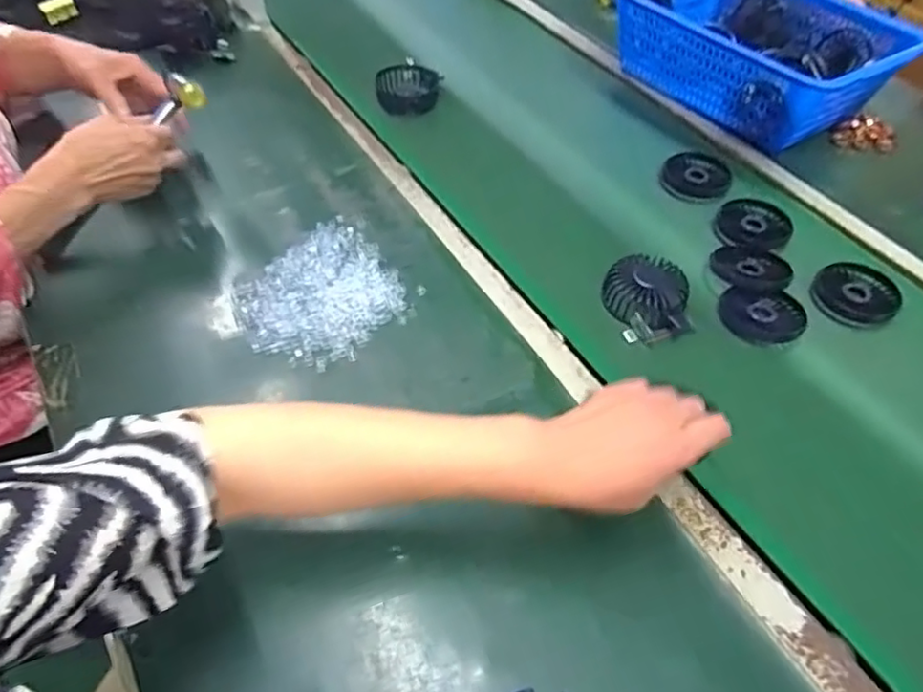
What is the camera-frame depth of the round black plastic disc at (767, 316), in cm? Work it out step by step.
Edge pixels: (717, 313), (807, 322)
Physical size across the view: about 9.6 cm
Apparent size = sqrt((807 - 717)^2 + (322 - 313)^2) = 90 px
Focal length: about 610 px
Depth = focal length * physical size / apparent size = 610 * 9.6 / 90 = 65.1 cm
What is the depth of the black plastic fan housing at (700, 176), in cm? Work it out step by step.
Edge pixels: (658, 176), (732, 176)
Physical size across the view: about 9.5 cm
Apparent size = 732 - 658 = 74 px
Depth = focal length * physical size / apparent size = 610 * 9.5 / 74 = 78.3 cm
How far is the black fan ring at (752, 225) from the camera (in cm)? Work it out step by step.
Edge pixels: (714, 217), (793, 233)
Physical size across the view: about 9.5 cm
Apparent size = sqrt((793 - 714)^2 + (233 - 217)^2) = 81 px
Depth = focal length * physical size / apparent size = 610 * 9.5 / 81 = 71.5 cm
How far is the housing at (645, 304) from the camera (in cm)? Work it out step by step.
Edge pixels: (644, 254), (644, 344)
Physical size across the view: about 9.5 cm
Apparent size = 344 - 254 = 90 px
Depth = focal length * physical size / apparent size = 610 * 9.5 / 90 = 64.4 cm
